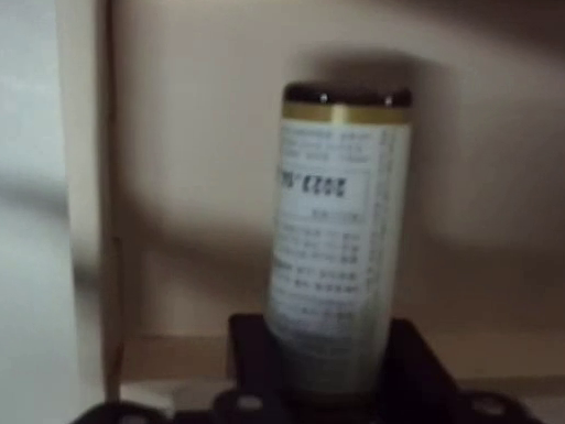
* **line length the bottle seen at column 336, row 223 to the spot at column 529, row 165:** 2.6 in
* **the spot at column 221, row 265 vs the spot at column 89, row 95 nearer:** the spot at column 89, row 95
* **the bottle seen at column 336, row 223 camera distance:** 5.8 in
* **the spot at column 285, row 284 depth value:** 6.0 in
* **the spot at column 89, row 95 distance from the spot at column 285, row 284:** 2.2 in
